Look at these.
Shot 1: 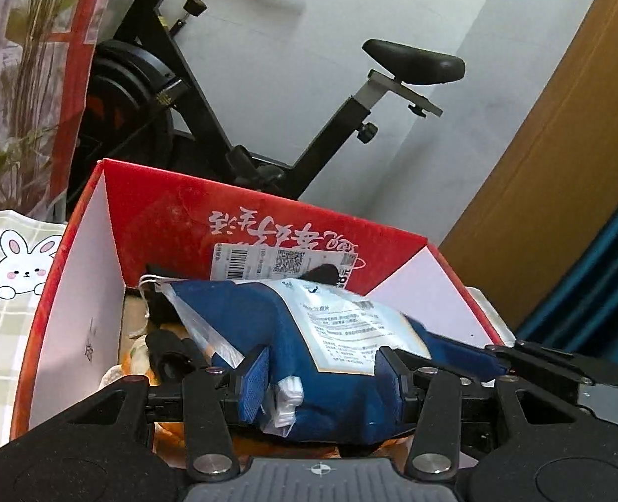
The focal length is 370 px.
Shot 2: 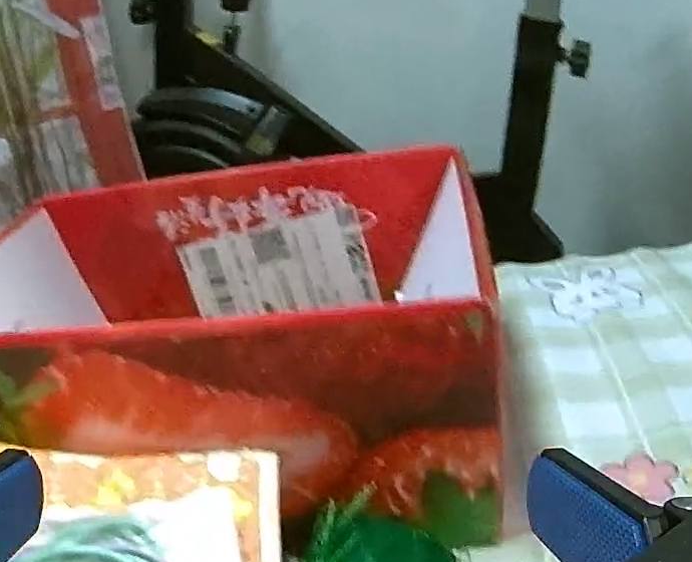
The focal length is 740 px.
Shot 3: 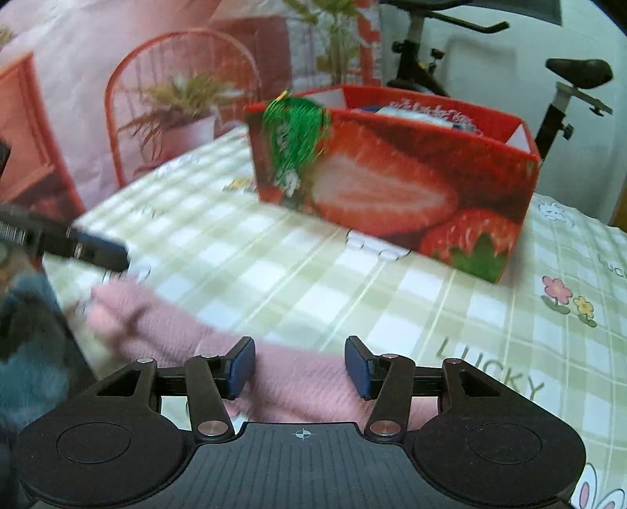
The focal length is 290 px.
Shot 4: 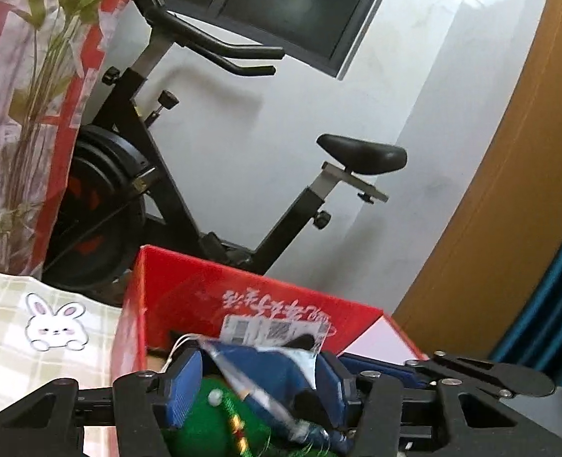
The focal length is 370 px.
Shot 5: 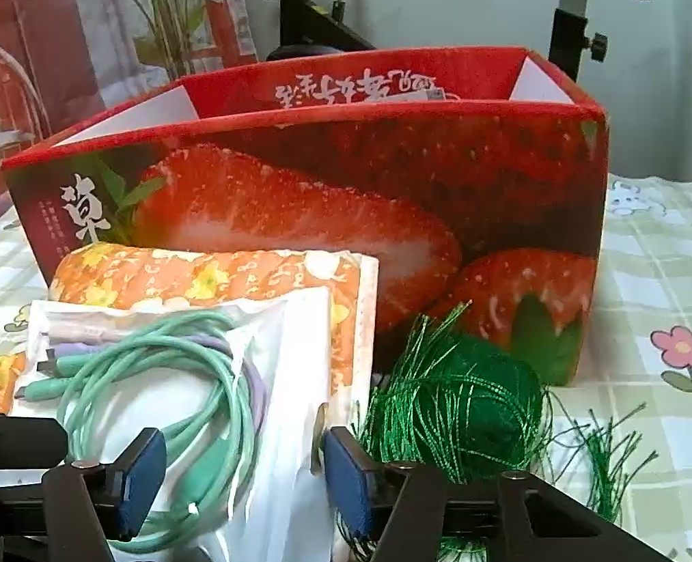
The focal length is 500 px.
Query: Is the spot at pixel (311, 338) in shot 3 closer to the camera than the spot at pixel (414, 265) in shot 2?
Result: yes
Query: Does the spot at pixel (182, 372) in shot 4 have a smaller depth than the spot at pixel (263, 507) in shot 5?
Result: yes
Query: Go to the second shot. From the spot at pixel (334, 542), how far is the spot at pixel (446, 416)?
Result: 0.068m
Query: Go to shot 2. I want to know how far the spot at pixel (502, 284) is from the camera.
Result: 0.582m
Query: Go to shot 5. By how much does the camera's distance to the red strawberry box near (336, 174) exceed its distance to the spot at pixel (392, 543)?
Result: 0.134m
